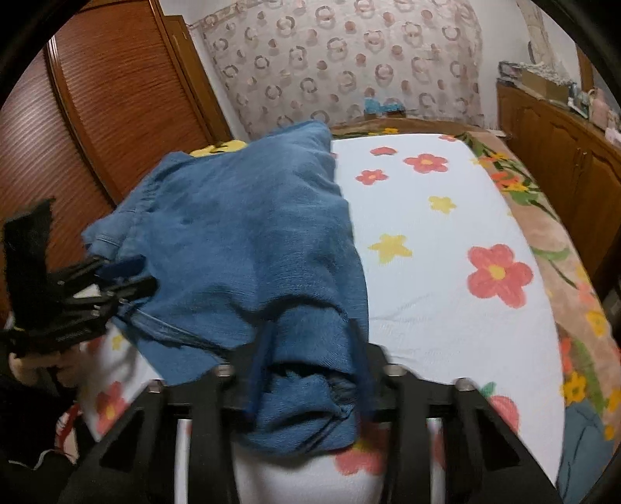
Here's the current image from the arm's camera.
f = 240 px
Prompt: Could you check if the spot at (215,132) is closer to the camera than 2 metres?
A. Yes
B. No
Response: A

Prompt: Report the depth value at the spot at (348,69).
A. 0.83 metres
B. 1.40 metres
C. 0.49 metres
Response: B

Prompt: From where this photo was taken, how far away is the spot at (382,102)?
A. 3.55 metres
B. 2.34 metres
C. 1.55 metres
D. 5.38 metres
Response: C

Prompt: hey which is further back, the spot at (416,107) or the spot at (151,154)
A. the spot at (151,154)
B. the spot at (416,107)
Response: B

